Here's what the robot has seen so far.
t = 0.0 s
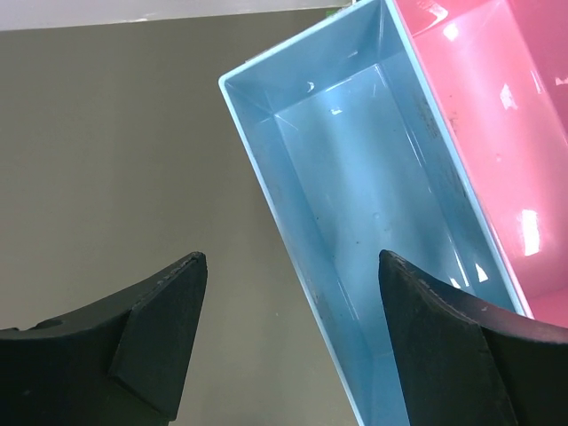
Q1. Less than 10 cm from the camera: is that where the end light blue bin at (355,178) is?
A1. nope

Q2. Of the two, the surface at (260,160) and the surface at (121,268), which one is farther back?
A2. the surface at (121,268)

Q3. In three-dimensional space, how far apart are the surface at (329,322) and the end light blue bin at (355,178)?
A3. 8.6 cm

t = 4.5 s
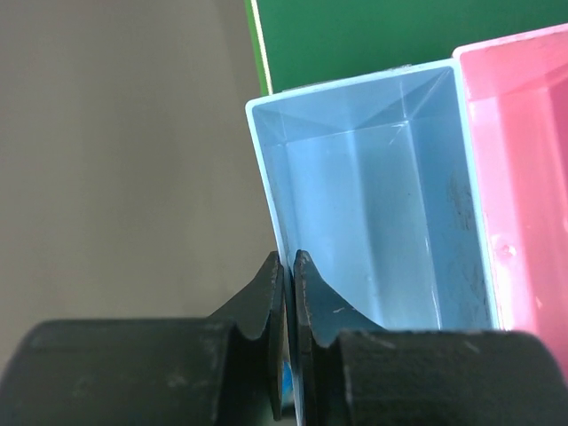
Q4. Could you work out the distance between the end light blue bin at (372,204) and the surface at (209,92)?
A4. 21.8 cm

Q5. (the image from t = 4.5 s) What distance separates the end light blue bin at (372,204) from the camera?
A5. 17.5 cm

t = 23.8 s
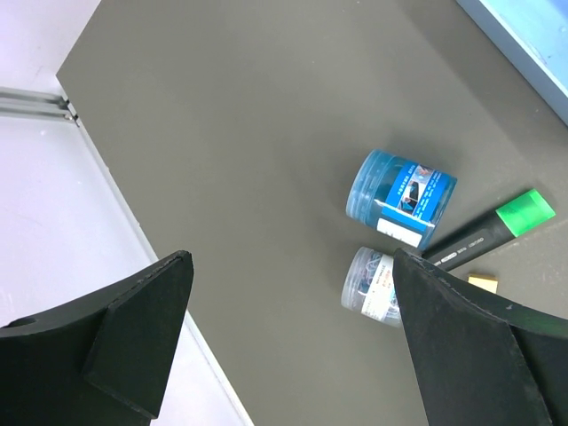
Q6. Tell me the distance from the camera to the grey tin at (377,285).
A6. 29.3 cm

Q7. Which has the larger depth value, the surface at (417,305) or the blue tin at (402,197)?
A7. the blue tin at (402,197)

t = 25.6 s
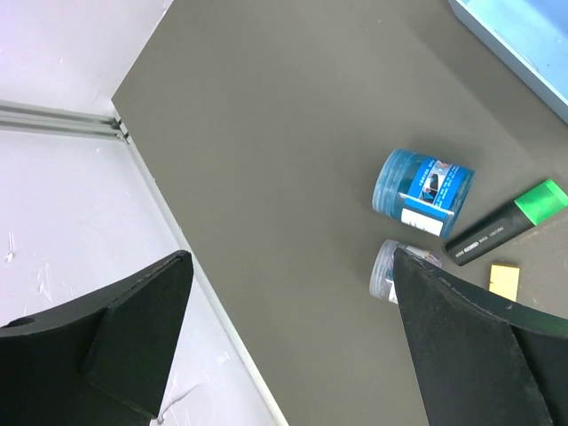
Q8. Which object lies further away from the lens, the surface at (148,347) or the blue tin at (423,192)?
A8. the blue tin at (423,192)

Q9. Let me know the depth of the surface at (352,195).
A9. 39.1 cm

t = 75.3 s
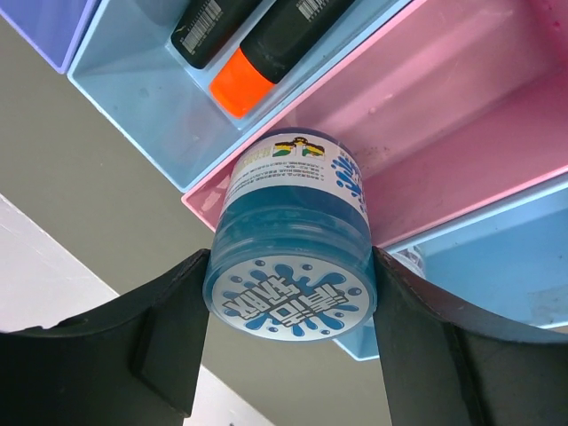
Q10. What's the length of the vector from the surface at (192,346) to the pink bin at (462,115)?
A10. 16.5 cm

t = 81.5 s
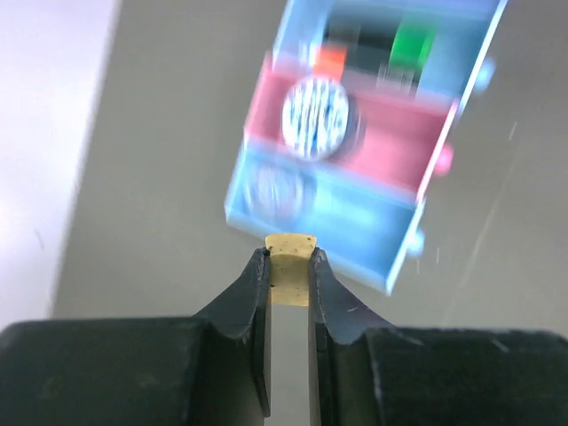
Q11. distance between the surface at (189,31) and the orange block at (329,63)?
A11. 19.9 cm

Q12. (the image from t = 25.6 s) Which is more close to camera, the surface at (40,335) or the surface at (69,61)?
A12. the surface at (40,335)

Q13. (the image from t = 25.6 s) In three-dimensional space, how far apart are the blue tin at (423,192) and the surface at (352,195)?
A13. 10.9 cm

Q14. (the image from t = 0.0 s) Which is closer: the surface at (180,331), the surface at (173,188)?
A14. the surface at (180,331)

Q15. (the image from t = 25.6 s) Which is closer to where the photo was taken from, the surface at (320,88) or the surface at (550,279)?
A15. the surface at (550,279)

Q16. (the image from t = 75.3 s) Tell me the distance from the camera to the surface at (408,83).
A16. 17.5 cm

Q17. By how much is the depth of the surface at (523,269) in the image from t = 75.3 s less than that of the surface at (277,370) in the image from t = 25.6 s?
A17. 28.8 cm

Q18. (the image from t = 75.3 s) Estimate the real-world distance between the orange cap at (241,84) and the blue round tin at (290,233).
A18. 11.2 cm

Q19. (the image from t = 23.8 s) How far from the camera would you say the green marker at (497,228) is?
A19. 28.2 cm

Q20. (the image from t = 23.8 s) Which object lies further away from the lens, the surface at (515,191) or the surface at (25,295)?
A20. the surface at (25,295)

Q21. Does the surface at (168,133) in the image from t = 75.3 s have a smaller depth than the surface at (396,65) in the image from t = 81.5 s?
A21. yep

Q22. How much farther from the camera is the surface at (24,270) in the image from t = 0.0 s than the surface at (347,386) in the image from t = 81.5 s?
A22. 28.9 cm

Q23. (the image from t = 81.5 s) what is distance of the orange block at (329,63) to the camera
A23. 35.7 cm

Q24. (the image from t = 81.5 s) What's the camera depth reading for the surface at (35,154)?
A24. 44.2 cm

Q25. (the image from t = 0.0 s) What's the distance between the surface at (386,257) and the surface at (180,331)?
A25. 8.0 cm

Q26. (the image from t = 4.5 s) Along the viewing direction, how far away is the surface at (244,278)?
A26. 32.7 cm

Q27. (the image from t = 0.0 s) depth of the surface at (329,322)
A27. 15.5 cm

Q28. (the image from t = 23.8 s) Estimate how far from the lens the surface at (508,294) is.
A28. 29.9 cm

